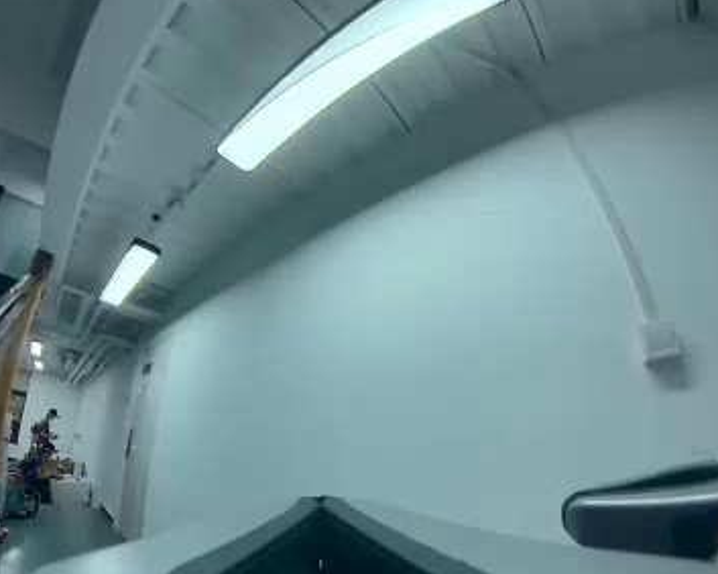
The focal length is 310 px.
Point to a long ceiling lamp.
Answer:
(359, 49)

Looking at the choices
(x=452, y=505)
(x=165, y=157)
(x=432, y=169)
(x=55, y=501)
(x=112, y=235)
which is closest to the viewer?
(x=452, y=505)

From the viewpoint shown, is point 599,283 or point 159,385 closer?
point 599,283

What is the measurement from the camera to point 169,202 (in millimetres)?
1839

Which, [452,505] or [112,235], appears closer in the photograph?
[452,505]

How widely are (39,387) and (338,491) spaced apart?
235.32 inches

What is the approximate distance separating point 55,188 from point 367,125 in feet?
5.891

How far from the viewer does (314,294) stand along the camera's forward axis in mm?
1454

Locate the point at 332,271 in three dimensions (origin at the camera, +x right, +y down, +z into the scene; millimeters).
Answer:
(-122, -73, 1440)

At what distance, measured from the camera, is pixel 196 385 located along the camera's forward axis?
6.104 feet

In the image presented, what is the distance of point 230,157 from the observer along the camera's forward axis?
1.215 metres

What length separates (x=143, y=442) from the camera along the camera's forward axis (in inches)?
85.00

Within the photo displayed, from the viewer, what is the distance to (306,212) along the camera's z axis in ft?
5.875

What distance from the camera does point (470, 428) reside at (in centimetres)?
77.8

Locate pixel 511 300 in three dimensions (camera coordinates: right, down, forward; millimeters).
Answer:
(458, 29, 892)

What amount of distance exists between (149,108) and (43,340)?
15.003 ft

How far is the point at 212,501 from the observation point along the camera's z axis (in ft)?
4.207

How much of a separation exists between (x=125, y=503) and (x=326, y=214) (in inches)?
129.57
